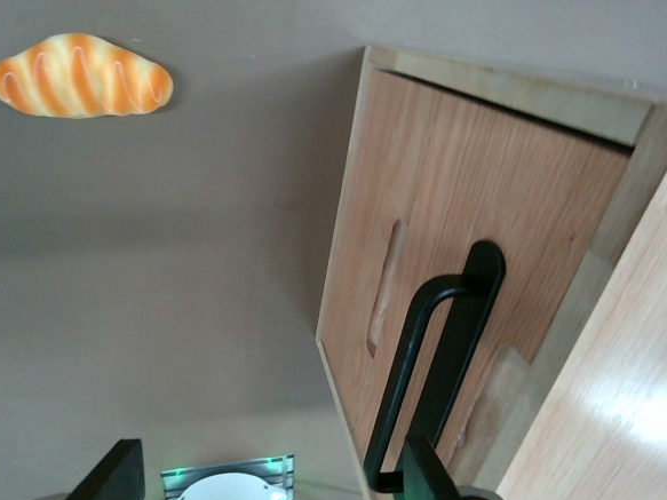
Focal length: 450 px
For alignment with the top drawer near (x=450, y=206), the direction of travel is right.
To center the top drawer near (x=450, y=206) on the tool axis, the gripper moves 99 millimetres right and 79 millimetres up.
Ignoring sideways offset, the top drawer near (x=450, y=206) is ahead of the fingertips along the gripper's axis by 114 millimetres.
